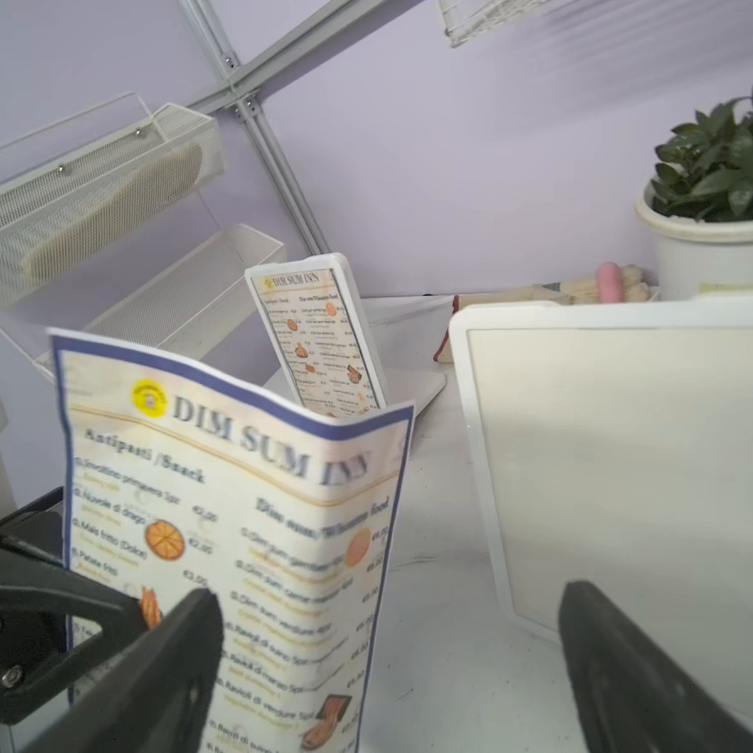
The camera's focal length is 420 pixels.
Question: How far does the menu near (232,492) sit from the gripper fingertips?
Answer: Approx. 6.8 centimeters

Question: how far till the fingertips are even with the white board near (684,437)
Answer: Approx. 9.0 centimeters

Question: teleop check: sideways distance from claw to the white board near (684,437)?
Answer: Right 12.8 centimeters

